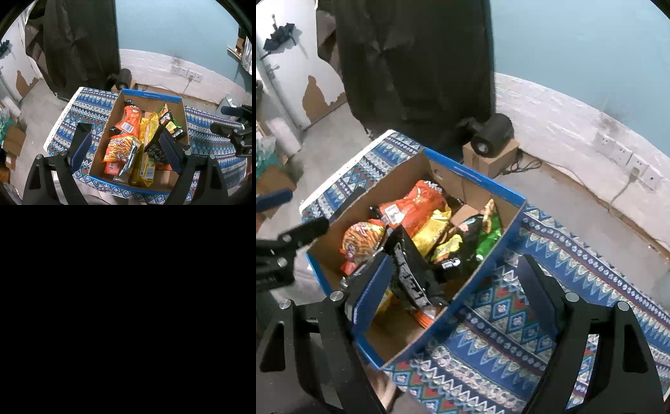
- the yellow pack at [144, 164] depth (centimeters): 21.0
- the orange bag at [131, 119] distance to camera (centimeters): 29.6
- d(the yellow pack at [144, 164], the blue patterned cloth at [88, 107]) (centimeters): 34.2
- depth order the black pack at [157, 151] vs the open cardboard box at [148, 101] - farther: open cardboard box
